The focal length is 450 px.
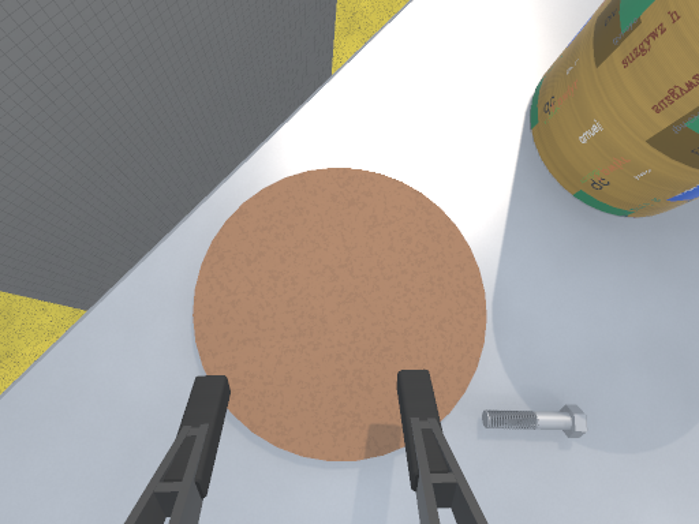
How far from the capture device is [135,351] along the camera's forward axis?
0.489ft

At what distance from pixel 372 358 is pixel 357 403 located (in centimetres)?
1.5

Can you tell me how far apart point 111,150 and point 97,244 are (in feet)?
0.673

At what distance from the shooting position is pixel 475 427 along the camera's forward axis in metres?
0.153

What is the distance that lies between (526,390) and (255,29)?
2.292ft

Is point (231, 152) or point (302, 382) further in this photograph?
point (231, 152)

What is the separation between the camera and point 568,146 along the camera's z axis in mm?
156

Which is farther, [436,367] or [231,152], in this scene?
[231,152]

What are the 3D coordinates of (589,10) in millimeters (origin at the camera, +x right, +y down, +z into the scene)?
(105, -110, 196)

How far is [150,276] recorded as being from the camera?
0.155 meters

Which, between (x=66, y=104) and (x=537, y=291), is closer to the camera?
(x=537, y=291)

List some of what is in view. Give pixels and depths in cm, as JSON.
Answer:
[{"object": "bolt", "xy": [539, 420], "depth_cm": 14.8}, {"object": "coaster", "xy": [337, 310], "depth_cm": 15.4}]

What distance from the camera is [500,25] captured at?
0.623 feet

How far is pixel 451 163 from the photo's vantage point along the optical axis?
6.85 inches

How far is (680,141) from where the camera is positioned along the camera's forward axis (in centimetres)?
12.4

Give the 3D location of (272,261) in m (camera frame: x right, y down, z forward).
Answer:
(-0.027, 0.000, 0.155)

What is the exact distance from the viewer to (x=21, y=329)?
0.913 meters

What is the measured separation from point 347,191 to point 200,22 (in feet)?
1.784
